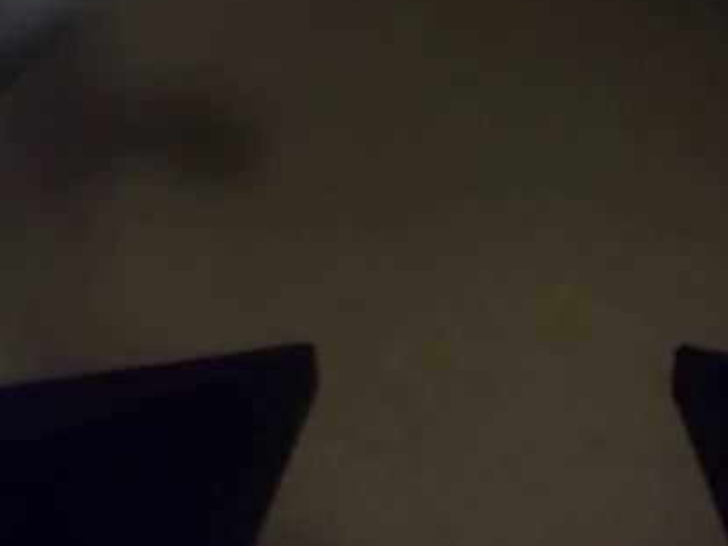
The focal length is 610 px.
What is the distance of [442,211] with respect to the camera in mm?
307

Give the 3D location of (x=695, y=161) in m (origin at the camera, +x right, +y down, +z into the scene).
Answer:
(0.170, -0.056, 0.278)

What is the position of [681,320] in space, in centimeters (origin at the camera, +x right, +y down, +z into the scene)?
(14.7, 2.5, 25.8)

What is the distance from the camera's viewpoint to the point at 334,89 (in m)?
0.348

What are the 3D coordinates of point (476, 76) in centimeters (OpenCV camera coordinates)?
(6.1, -11.0, 32.6)

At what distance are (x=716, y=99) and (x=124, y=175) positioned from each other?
36.2 cm

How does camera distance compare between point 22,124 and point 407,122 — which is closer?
point 407,122

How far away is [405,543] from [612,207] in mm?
192

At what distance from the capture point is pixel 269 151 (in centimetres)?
34.7

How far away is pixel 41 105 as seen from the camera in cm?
42.3

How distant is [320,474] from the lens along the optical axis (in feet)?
0.931

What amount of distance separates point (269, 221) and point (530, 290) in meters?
0.145

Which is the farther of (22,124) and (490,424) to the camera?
(22,124)

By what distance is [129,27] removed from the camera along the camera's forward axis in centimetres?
42.1

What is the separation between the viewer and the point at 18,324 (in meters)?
0.363

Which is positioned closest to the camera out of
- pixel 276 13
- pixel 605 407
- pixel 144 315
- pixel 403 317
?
pixel 605 407

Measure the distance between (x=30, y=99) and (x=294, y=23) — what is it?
0.236 metres

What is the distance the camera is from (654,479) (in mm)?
241

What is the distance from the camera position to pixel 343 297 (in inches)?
12.09

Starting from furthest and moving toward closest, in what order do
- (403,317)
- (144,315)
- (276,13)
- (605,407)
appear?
1. (276,13)
2. (144,315)
3. (403,317)
4. (605,407)

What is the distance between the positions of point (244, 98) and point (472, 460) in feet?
0.815

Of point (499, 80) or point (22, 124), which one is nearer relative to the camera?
point (499, 80)

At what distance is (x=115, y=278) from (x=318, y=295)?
13.4cm
